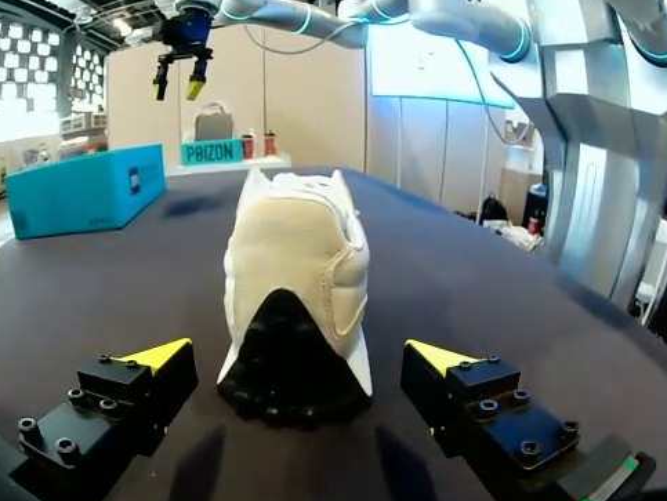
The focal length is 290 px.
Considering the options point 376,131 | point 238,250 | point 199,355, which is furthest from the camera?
point 376,131

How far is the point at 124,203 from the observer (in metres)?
0.436

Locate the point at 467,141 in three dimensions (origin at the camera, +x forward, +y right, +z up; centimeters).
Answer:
(247.0, 131.8, 101.9)

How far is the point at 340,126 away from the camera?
7.162 feet

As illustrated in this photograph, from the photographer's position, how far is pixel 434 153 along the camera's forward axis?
2480 millimetres

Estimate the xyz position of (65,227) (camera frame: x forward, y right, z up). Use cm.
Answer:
(37.6, -50.0, 3.6)

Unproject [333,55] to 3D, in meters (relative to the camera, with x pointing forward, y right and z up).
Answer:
(1.932, 0.040, 1.523)

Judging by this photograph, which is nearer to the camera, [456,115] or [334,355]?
[334,355]

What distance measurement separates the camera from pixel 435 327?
0.231m

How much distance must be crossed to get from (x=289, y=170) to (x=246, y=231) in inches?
38.00

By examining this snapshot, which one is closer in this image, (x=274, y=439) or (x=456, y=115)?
(x=274, y=439)

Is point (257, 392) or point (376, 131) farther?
point (376, 131)

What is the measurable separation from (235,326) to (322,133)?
7.475 feet

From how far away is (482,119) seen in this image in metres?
2.384

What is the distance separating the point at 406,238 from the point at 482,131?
2.696 m

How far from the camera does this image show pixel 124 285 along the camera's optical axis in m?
0.261

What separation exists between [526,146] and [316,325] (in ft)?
11.525

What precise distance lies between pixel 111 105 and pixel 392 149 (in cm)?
264.4

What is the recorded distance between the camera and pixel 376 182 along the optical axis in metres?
0.815

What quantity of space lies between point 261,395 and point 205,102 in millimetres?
2495

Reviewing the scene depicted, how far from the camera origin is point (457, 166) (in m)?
2.566

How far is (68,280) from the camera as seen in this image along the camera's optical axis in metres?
0.247

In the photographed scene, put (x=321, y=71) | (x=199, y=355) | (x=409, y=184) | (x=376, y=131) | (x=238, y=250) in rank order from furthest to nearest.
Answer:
(x=409, y=184), (x=376, y=131), (x=321, y=71), (x=199, y=355), (x=238, y=250)
